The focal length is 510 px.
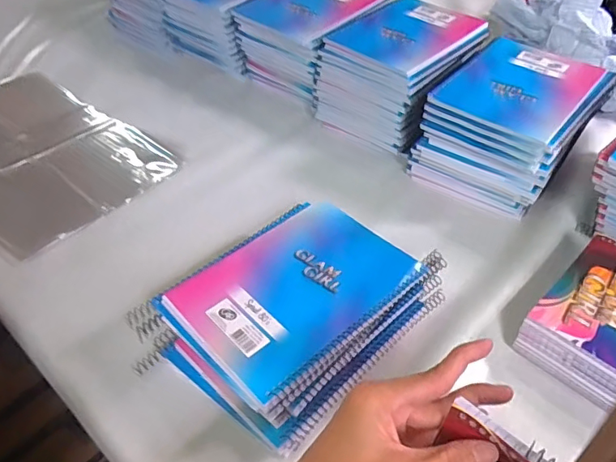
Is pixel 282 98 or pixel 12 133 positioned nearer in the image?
pixel 12 133

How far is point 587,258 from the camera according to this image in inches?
20.09

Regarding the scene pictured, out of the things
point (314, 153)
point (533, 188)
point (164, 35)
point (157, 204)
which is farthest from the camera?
point (164, 35)

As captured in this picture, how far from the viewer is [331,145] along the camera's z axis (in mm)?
741

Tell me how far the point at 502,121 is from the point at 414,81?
0.132 metres

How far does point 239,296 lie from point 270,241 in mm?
73

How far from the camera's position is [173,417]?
0.448 m

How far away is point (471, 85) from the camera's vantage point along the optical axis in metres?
0.622

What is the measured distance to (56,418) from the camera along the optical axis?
93.9cm

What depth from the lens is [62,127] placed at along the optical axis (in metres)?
0.783

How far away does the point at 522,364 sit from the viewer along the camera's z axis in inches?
18.68

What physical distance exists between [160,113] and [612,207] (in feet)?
2.157

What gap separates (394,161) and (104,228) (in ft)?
1.269

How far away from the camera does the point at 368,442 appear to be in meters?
0.275

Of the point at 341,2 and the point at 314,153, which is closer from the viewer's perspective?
the point at 314,153

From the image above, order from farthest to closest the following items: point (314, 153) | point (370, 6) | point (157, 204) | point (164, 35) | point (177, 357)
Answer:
point (164, 35)
point (370, 6)
point (314, 153)
point (157, 204)
point (177, 357)

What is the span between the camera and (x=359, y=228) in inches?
20.33

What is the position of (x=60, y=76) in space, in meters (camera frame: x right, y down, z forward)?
(-0.432, -0.269, 0.914)

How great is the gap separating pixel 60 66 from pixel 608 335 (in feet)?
3.140

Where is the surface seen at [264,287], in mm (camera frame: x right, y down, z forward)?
(-40, 52, 467)

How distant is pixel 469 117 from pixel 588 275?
220 millimetres

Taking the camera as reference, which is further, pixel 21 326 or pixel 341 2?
pixel 341 2

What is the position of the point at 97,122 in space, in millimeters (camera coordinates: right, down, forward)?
(-325, -167, 805)
